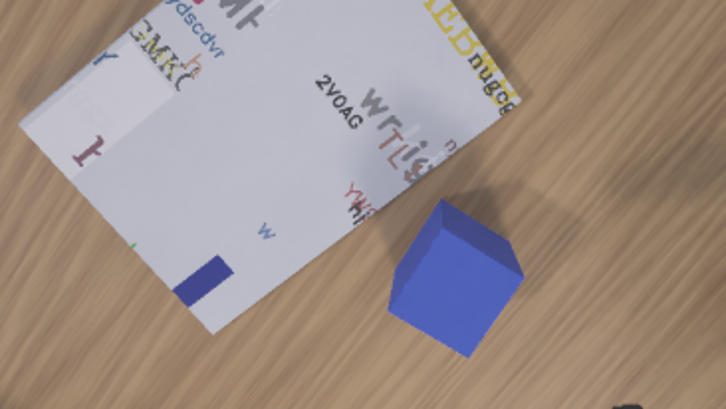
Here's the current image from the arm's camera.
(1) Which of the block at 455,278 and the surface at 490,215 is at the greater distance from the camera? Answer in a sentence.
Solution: It's the surface at 490,215.
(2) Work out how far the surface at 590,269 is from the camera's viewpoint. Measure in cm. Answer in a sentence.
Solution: The depth is 31.2 cm.
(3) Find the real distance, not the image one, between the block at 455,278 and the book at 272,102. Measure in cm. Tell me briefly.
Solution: Somewhere around 10.8 cm.
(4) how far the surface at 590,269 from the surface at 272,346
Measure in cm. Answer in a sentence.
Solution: They're about 15.4 cm apart.
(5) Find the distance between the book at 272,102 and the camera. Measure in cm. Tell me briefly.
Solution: Roughly 30.1 cm from the viewpoint.
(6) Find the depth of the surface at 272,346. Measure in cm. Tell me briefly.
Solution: About 33.5 cm from the camera.
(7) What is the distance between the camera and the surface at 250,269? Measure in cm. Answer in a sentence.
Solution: I'd estimate 31.6 cm.
